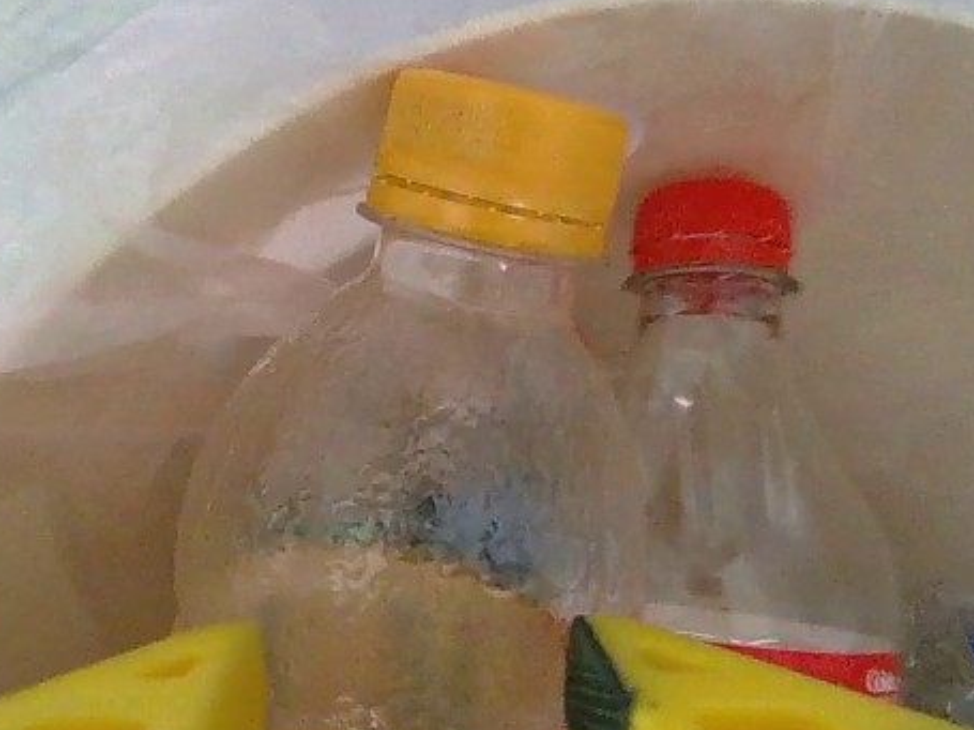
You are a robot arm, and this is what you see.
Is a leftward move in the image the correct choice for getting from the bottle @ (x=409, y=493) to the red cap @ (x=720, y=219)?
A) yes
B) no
B
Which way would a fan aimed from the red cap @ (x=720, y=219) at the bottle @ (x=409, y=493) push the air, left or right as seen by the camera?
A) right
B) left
B
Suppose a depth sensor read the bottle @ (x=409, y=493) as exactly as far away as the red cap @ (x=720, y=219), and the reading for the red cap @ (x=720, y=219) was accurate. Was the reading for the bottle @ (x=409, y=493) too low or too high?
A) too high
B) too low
A
